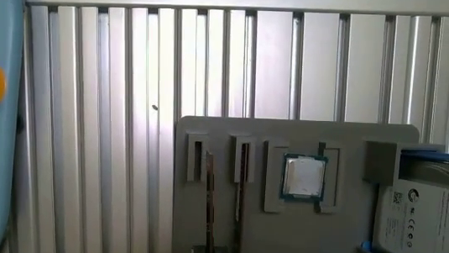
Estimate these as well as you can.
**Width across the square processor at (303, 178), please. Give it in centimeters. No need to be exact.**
3 centimeters

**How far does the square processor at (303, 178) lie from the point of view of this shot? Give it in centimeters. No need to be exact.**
26 centimeters

